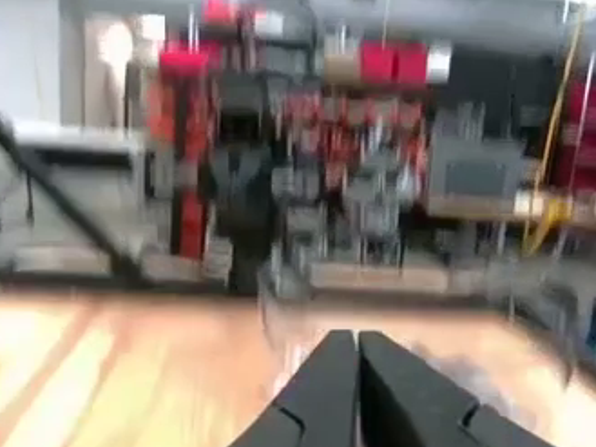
Depth-wise, which is further back, the spot at pixel (x=245, y=22) or the spot at pixel (x=355, y=216)?
Options: the spot at pixel (x=245, y=22) | the spot at pixel (x=355, y=216)
-> the spot at pixel (x=245, y=22)
Which of the spot at pixel (x=533, y=237) and the spot at pixel (x=131, y=346) is the camera farther from?
Options: the spot at pixel (x=131, y=346) | the spot at pixel (x=533, y=237)
-> the spot at pixel (x=533, y=237)
Distance from camera to the spot at pixel (x=433, y=326): does it exceed 1 m?
Options: Yes | No
-> No
Which lies at the greater depth: the spot at pixel (x=473, y=227) or the spot at pixel (x=17, y=28)?
Options: the spot at pixel (x=473, y=227) | the spot at pixel (x=17, y=28)
-> the spot at pixel (x=17, y=28)
